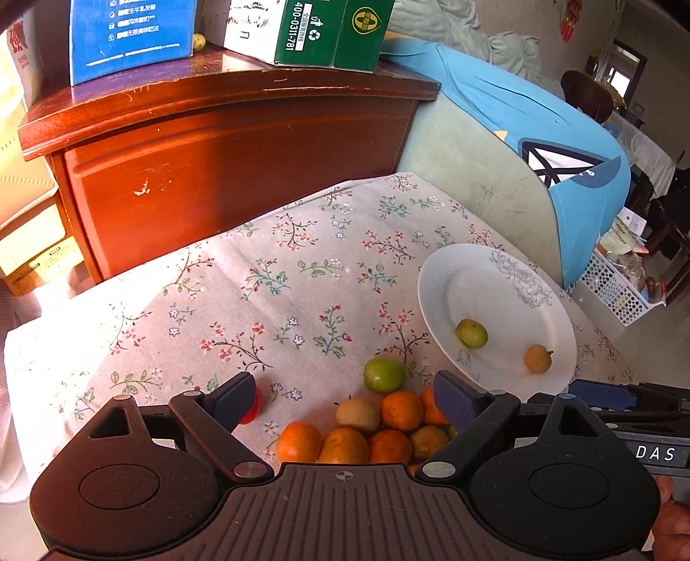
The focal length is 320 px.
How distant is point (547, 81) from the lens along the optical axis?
1.129m

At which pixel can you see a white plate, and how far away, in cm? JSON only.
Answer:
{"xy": [556, 311], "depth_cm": 32.8}

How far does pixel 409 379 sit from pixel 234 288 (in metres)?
0.171

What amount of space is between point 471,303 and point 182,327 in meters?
0.277

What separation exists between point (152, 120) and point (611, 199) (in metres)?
0.484

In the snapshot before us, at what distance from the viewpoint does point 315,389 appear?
0.234 metres

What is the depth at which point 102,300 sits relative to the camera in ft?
0.762

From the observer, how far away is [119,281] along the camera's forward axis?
25.0 centimetres

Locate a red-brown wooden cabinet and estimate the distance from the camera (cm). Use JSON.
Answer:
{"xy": [242, 143], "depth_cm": 26.9}

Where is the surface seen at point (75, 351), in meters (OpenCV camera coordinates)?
(-0.224, 0.043, 0.194)

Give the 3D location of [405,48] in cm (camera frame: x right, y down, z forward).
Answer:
(9.1, -38.7, 38.1)

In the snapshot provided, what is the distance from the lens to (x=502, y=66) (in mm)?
759

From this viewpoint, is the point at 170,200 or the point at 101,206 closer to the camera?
the point at 101,206

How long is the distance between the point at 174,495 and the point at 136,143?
0.256m

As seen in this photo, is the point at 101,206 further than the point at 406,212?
No

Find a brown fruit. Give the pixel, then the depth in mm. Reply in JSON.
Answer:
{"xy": [538, 358], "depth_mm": 261}

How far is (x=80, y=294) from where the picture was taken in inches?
8.95

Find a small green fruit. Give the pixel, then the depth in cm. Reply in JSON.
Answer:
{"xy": [471, 332], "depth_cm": 27.0}

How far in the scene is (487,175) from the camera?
0.394 m

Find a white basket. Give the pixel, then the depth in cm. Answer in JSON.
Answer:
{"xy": [613, 289], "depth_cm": 93.5}

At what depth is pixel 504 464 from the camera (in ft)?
0.190

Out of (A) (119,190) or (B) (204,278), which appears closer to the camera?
(A) (119,190)
